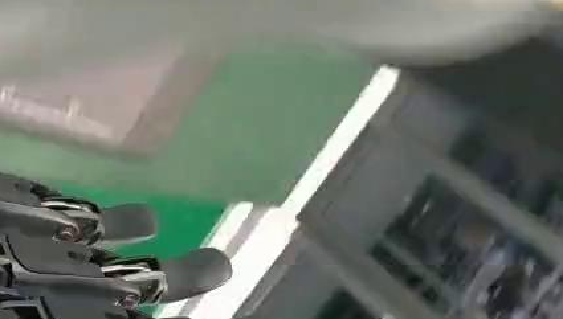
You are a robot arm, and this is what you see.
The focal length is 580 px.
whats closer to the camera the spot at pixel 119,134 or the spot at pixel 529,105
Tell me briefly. Pretty sure it's the spot at pixel 529,105.
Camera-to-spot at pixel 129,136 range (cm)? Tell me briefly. Estimated at 36.1 centimeters.
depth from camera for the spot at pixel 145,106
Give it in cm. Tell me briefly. It's 35.4 centimeters away.
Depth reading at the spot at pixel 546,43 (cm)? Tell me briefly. Close to 26.8 centimeters.
